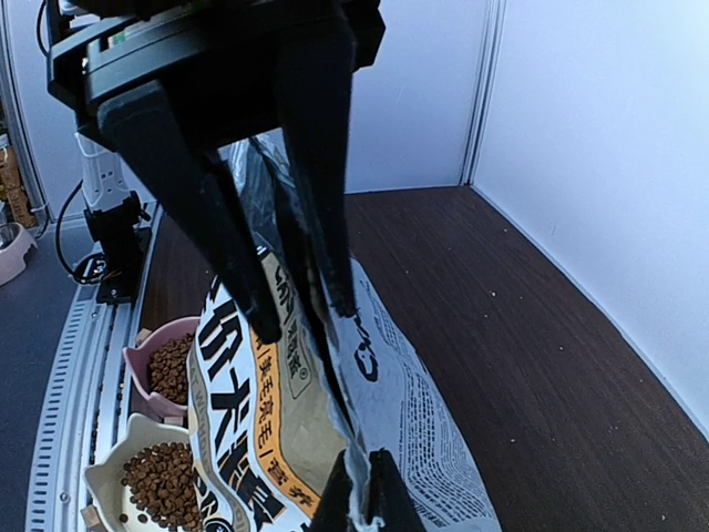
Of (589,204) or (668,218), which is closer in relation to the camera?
(668,218)

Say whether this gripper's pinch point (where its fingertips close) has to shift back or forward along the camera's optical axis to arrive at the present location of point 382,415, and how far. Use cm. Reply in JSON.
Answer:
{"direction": "forward", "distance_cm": 4.9}

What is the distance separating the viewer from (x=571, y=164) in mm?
602

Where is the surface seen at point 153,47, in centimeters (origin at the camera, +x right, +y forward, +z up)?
(-5.0, 7.1, 5.2)

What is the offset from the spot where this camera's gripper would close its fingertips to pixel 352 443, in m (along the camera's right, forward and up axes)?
(-0.004, 0.006, 0.004)

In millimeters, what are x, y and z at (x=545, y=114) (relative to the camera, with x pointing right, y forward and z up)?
(363, 635, 291)

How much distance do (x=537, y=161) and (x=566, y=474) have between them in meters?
0.581

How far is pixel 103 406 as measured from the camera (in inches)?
13.76

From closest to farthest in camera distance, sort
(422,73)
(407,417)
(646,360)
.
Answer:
(407,417) < (646,360) < (422,73)

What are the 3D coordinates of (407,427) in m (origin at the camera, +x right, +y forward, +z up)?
(0.021, 0.156, -0.073)

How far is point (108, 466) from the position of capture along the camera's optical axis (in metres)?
0.256

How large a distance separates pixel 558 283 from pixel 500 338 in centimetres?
20.3

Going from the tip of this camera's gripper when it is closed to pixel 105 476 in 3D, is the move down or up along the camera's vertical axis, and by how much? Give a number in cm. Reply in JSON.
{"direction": "down", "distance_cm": 13.9}

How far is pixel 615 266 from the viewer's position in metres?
0.537

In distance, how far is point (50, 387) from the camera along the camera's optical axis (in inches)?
13.71

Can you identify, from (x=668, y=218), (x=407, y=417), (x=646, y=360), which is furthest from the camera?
(x=646, y=360)

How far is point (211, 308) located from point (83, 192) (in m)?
0.390

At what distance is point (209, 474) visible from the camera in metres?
0.166

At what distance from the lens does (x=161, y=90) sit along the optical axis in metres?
0.072

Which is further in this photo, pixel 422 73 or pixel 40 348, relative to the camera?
pixel 422 73

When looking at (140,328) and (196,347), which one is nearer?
(196,347)

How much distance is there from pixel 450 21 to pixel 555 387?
28.34 inches

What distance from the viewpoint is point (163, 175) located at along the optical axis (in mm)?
79

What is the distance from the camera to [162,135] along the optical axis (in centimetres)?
7.6

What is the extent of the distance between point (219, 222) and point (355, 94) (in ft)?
2.333

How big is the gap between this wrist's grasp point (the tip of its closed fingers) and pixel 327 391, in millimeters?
31

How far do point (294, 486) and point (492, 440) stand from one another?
1.063 ft
